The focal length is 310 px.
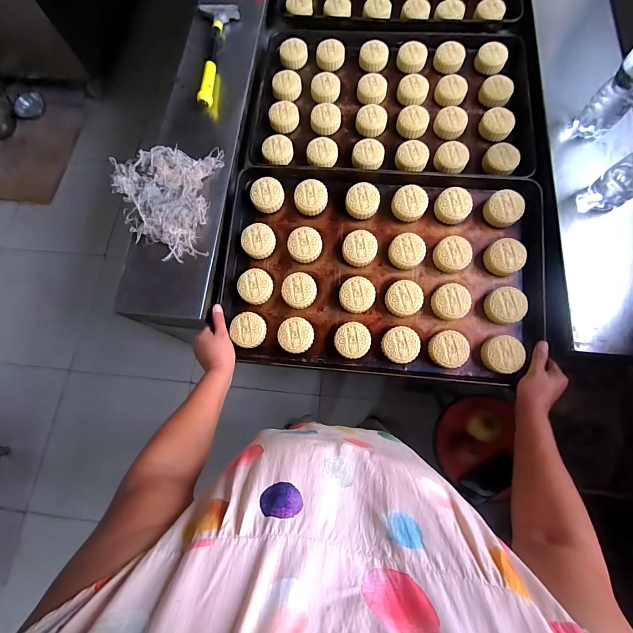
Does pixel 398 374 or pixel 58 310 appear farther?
pixel 58 310

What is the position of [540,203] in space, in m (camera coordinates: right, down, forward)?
(0.420, -0.212, 0.580)

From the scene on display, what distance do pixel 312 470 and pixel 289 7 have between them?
104.1 cm

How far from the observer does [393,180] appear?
0.63 meters

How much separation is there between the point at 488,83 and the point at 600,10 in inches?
16.90

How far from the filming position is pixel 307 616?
18.5 cm

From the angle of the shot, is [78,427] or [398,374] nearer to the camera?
[398,374]

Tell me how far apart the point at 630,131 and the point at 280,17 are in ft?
2.73

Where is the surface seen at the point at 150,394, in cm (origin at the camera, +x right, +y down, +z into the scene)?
(-94.1, 44.4, 176.1)

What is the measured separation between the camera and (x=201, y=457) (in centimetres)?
41.9

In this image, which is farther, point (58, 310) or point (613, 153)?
point (58, 310)

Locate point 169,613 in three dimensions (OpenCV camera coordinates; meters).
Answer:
(-0.081, 0.163, 0.171)

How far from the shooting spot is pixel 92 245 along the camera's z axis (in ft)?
5.60

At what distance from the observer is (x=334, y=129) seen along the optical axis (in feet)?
2.30

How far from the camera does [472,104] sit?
70.6cm

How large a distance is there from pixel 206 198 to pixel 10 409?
5.074 feet

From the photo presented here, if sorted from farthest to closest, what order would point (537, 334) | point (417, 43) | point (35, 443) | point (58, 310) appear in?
point (58, 310), point (35, 443), point (417, 43), point (537, 334)

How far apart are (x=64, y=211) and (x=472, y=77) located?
199.1cm

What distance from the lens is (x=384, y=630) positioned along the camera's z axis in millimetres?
187

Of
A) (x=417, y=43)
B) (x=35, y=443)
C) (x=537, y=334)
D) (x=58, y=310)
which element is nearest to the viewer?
(x=537, y=334)

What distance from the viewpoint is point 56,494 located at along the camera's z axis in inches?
57.09

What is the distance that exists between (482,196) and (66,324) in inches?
72.14

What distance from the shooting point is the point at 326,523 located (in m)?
0.25
